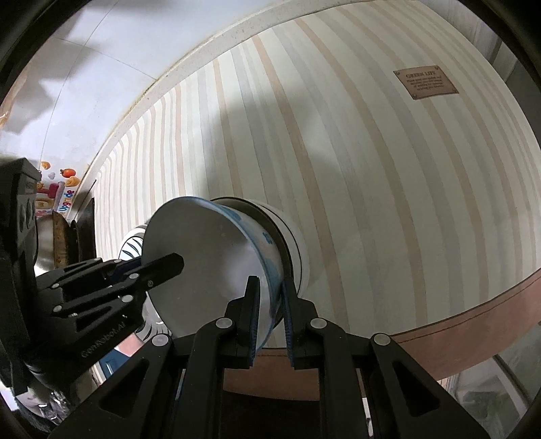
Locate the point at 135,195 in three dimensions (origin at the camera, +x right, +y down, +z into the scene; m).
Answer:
(-0.269, -0.069, 0.356)

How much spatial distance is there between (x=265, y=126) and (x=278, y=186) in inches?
3.09

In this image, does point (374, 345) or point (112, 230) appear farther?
point (112, 230)

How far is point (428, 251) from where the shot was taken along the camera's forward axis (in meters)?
0.155

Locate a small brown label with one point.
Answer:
(425,83)

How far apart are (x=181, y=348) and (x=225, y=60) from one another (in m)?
0.388

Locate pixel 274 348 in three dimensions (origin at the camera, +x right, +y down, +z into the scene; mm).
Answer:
(5, 140, 220)

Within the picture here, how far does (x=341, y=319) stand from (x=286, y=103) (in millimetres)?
250

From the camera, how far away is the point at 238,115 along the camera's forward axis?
0.248 metres

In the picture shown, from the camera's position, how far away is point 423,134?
0.156 metres

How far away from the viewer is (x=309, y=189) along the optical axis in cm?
20.8

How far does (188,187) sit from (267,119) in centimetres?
14.4

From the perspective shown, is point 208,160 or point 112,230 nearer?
point 208,160

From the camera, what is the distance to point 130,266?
0.456 ft

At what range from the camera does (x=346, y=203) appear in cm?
19.2

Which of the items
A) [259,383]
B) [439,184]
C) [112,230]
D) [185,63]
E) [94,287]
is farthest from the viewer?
[112,230]

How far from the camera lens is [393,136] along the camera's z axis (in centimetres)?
17.0

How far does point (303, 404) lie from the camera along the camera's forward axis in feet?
0.646
